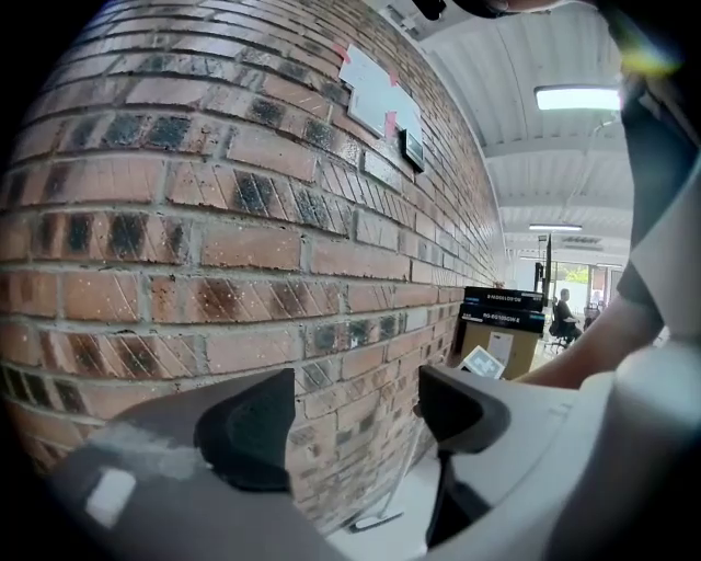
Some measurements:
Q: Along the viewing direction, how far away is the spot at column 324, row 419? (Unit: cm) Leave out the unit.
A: 24.6
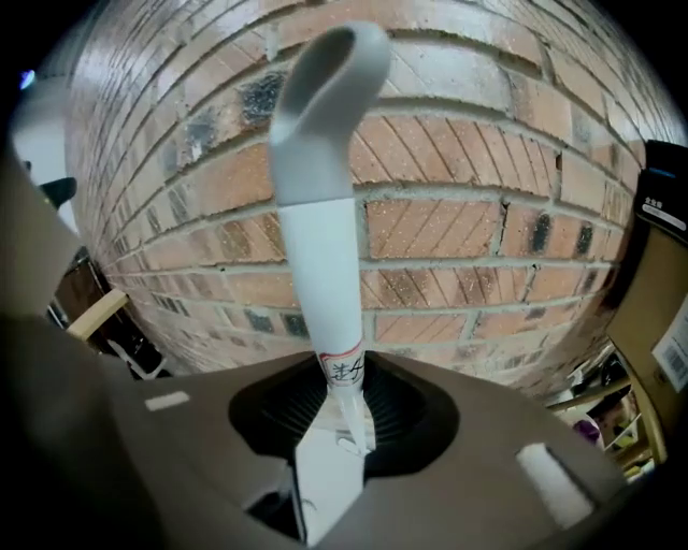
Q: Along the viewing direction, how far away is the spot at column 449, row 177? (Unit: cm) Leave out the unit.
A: 9.6
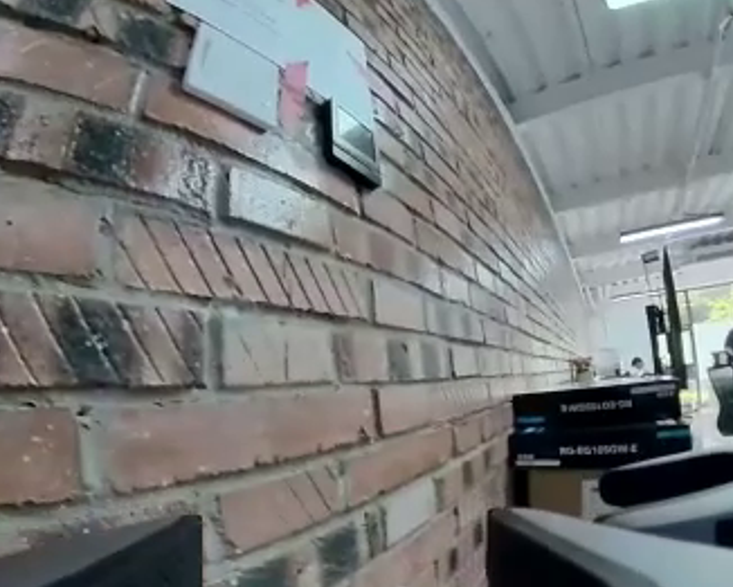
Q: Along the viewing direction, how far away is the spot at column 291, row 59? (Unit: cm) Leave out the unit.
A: 35.0
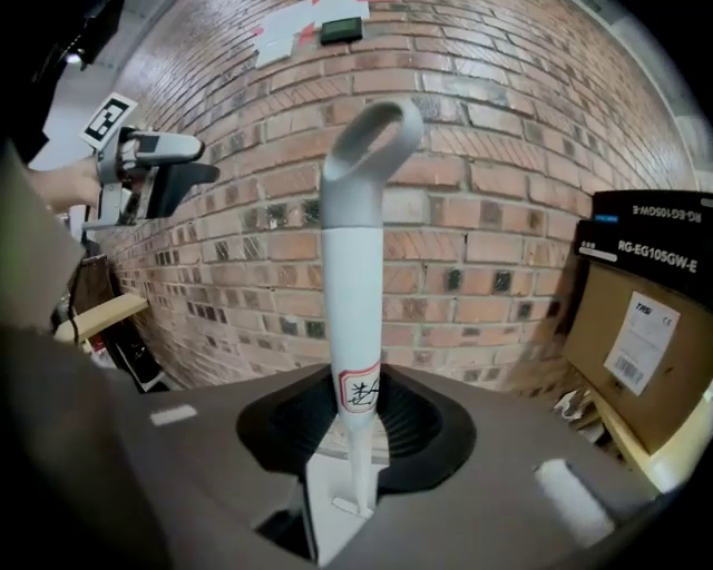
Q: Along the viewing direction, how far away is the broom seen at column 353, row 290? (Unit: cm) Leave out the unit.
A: 6.6
